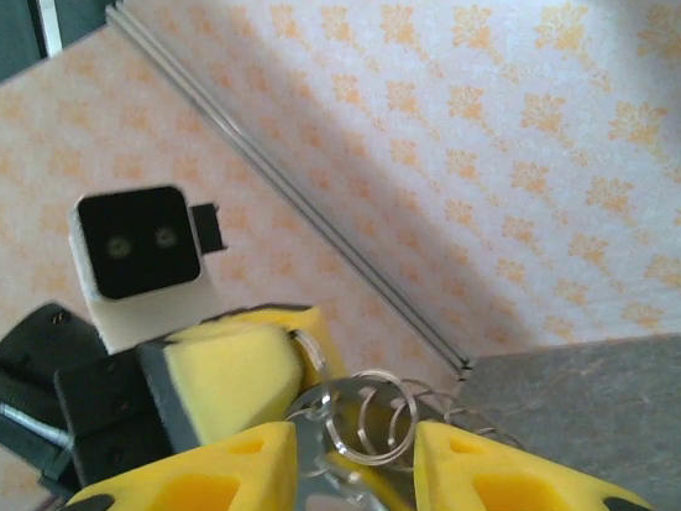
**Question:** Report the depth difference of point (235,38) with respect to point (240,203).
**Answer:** -0.143 metres

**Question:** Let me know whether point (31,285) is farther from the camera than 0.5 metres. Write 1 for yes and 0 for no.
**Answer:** 1

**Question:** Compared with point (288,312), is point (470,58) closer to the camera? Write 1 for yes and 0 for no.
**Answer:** 0

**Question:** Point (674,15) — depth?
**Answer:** 0.398 metres

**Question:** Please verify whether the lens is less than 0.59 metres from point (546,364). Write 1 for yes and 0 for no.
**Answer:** 0

